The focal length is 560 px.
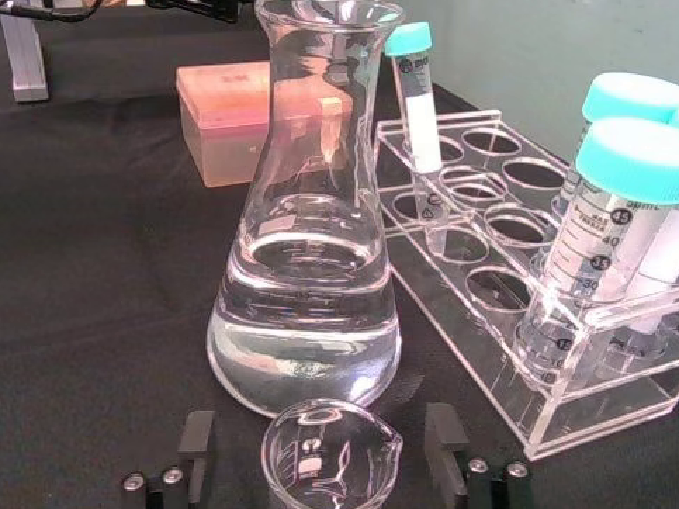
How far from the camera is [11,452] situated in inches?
7.92

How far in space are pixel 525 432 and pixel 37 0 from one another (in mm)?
347

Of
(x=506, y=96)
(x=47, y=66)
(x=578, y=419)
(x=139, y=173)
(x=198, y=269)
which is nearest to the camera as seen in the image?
(x=578, y=419)

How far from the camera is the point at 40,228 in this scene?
31.1 cm

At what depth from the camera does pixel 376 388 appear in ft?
0.748

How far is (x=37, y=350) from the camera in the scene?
240 millimetres

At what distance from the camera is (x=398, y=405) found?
240 millimetres

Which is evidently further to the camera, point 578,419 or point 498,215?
point 498,215

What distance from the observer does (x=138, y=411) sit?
22.1 cm

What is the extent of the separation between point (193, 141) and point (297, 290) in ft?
0.683

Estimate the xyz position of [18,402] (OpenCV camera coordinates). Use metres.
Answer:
(-0.131, 0.061, 0.218)

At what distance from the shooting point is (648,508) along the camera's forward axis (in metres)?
0.214

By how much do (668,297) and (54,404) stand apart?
0.236 m

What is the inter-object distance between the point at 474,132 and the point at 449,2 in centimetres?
84.3

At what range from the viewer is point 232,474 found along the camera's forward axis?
20.5cm

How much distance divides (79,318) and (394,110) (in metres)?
0.342

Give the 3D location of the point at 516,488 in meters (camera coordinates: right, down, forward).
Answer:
(0.040, 0.054, 0.131)

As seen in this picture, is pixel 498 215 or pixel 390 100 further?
pixel 390 100

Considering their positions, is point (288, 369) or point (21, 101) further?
point (21, 101)

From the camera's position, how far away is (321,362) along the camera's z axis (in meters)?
0.211

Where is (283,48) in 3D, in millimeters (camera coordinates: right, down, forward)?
(-16, -59, 154)

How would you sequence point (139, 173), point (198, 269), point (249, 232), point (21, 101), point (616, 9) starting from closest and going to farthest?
1. point (249, 232)
2. point (198, 269)
3. point (139, 173)
4. point (21, 101)
5. point (616, 9)

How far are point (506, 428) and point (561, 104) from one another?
757 mm
